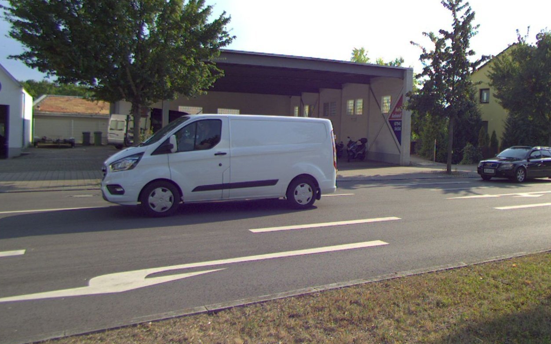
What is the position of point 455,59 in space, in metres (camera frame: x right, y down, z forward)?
(8.18, -4.91, 18.66)

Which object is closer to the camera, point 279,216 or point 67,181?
point 279,216

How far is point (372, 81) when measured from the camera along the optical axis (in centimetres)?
2628

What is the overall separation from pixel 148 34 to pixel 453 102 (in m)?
13.4

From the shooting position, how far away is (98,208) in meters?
8.96

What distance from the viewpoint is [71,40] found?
12.8 meters

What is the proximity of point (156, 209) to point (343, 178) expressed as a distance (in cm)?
403

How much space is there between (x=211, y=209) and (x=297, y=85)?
2601 cm

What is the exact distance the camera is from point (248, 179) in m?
9.01

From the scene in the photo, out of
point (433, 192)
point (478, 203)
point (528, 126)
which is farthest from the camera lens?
point (528, 126)

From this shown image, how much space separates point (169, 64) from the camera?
52.3 feet

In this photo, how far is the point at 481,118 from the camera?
33757mm

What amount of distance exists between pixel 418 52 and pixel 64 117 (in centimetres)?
3030

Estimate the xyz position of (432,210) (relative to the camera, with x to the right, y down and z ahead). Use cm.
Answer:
(329, 79, 885)

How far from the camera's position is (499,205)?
375 inches

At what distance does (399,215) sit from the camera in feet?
27.2

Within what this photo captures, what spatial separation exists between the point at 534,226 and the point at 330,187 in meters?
4.23

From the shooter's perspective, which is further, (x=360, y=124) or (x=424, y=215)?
(x=360, y=124)

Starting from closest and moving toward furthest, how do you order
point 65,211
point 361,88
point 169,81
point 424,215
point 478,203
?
point 424,215 → point 65,211 → point 478,203 → point 169,81 → point 361,88

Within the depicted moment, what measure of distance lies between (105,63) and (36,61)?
1982mm

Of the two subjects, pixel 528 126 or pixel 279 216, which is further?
pixel 528 126

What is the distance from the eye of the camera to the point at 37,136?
100ft

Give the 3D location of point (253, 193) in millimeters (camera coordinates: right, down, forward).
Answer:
(-422, 420, 9159)
